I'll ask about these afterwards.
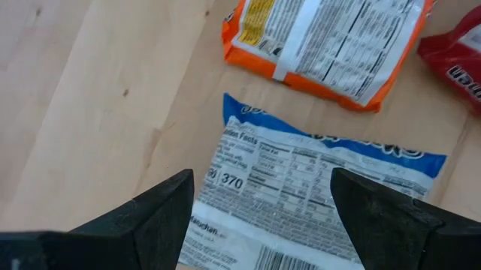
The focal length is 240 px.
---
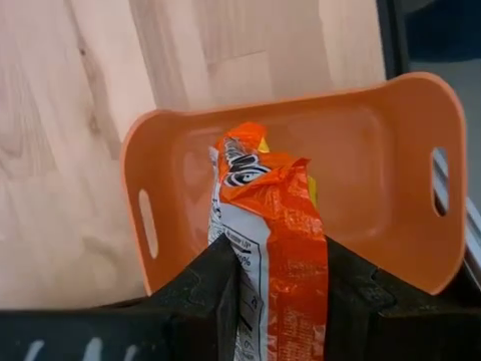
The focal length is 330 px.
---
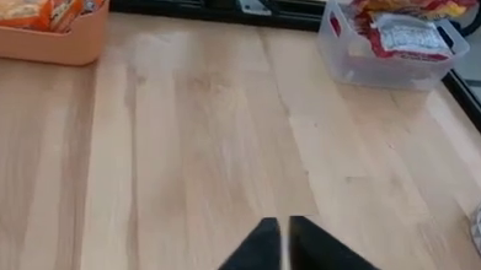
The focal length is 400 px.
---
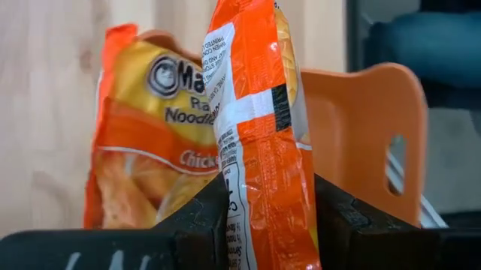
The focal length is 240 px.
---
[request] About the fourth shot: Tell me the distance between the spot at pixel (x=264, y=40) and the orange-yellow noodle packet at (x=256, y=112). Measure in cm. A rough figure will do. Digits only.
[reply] 2
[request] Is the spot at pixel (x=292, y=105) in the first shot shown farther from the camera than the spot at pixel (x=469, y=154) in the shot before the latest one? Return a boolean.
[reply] False
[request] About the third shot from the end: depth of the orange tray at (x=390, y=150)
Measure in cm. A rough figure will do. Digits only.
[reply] 27
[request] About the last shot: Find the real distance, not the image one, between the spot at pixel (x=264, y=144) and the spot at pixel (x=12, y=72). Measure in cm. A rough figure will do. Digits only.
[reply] 22
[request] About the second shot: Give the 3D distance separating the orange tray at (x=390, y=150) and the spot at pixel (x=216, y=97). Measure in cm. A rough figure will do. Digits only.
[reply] 15
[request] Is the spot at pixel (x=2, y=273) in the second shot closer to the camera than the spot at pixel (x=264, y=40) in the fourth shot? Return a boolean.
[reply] False
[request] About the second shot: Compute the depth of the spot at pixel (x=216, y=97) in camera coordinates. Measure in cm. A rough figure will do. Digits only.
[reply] 27
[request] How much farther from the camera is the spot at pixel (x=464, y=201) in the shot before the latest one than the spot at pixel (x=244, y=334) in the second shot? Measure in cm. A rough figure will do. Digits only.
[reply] 39
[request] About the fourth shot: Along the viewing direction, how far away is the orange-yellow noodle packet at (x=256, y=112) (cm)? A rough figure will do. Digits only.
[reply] 7
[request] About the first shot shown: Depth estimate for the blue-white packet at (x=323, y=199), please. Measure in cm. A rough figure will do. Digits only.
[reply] 12
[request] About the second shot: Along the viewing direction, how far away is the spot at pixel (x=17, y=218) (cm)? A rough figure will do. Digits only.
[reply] 28
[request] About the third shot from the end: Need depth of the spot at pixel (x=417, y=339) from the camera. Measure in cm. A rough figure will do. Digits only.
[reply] 4
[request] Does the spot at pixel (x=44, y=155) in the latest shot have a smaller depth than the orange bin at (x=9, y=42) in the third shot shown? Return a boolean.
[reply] True
